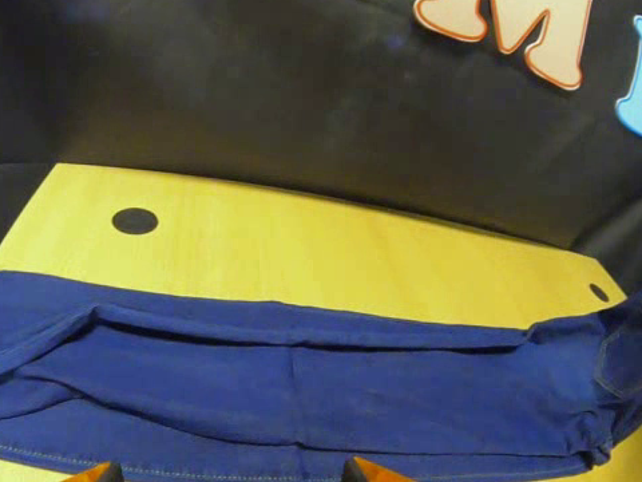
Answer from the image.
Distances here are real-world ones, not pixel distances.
The segment joining the spot at pixel [558, 299] and the spot at pixel [507, 27] has a length of 477 millimetres.
The spot at pixel [558, 299] lies at roughly 641 millimetres from the camera.
The spot at pixel [205, 194] sits 579 millimetres from the camera.
The distance from the camera to the spot at pixel [589, 438] minus the distance to the spot at pixel [430, 442] comes out to 52 millimetres.
Looking at the spot at pixel [507, 27] and the spot at pixel [294, 162], what sits nearer the lens is the spot at pixel [507, 27].
The camera depth at the spot at pixel [511, 398] is 407 millimetres.
